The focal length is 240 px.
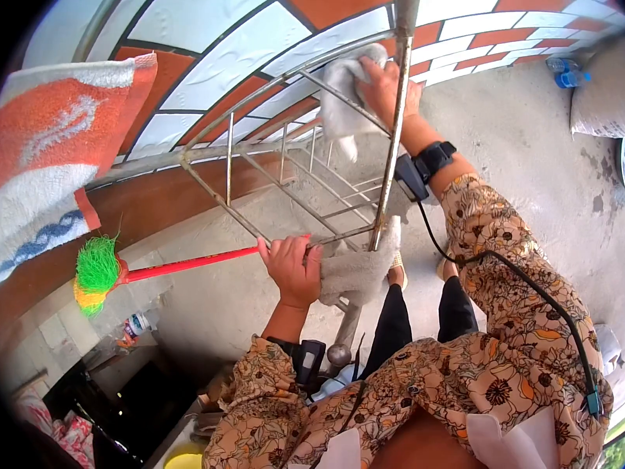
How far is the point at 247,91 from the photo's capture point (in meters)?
0.316

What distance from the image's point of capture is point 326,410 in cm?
22.8

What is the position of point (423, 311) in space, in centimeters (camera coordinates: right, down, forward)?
(52.8, 37.1, 102.0)

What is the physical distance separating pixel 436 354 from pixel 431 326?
38.93 inches

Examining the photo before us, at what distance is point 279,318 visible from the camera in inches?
13.83

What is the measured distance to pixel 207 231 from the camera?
139.6 cm

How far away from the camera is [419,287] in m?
0.995

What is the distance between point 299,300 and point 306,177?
0.765m

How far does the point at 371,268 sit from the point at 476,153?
78.5 centimetres

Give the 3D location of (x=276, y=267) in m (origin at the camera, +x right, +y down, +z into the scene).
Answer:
(-0.052, 0.049, 0.348)

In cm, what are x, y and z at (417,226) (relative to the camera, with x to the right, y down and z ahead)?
(42.6, -3.5, 91.2)

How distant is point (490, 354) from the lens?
0.144 m

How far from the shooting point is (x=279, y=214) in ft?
3.779

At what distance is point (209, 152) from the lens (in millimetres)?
449

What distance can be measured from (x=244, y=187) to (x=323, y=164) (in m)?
0.344

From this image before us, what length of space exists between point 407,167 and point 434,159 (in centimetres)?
4.1

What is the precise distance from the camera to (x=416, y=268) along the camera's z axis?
3.205 feet

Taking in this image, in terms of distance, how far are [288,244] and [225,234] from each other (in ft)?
3.460
